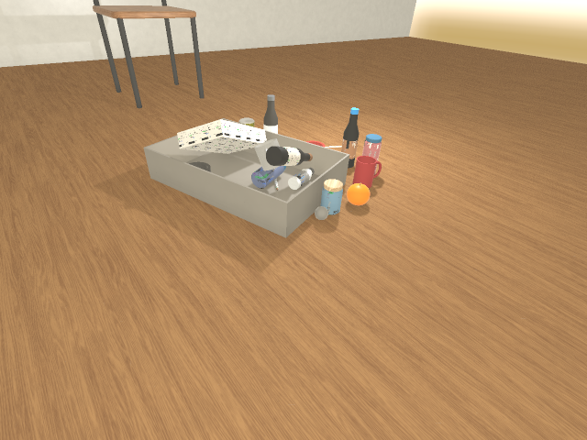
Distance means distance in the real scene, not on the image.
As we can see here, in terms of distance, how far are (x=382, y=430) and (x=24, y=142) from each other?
171.2cm

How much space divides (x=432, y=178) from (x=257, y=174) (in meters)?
0.698

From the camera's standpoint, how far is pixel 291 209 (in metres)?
0.928

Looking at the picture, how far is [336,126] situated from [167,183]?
37.52 inches

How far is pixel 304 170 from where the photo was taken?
1210 mm

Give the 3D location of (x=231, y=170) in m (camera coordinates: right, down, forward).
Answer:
(-0.240, -0.191, 1.284)

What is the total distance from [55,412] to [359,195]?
2.962 feet

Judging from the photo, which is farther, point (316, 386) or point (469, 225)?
point (469, 225)

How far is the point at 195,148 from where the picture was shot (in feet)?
3.917

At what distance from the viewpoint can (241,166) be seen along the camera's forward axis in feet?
4.328

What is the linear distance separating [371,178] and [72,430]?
1051 millimetres

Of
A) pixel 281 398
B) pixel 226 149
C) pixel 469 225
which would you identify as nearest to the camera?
pixel 281 398

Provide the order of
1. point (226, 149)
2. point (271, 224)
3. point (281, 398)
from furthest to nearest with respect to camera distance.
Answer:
point (226, 149)
point (271, 224)
point (281, 398)

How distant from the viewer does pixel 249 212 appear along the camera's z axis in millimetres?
998

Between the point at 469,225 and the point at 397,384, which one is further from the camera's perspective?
the point at 469,225

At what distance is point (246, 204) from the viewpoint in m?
0.992

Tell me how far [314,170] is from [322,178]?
219 mm

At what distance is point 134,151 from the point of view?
54.88 inches

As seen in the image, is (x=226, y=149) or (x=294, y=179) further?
(x=226, y=149)

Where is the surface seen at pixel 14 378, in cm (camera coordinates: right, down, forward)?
(-50.7, 28.7, 60.1)

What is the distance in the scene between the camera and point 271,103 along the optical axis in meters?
1.345

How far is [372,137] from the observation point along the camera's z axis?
48.10 inches

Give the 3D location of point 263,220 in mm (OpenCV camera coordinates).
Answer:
(-89, 1, 982)
